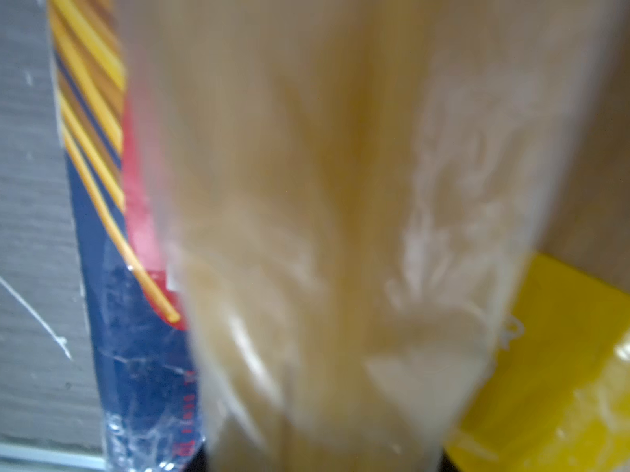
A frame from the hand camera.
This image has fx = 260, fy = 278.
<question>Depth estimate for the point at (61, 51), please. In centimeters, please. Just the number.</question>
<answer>6.7</answer>
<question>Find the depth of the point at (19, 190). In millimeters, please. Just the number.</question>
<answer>99</answer>
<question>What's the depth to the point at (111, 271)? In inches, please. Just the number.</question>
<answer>3.2</answer>
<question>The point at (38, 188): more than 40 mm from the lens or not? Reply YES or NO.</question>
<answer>YES</answer>
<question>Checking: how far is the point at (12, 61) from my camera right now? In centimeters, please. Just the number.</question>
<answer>8.4</answer>
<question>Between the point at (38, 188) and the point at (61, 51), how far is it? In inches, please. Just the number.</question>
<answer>2.2</answer>
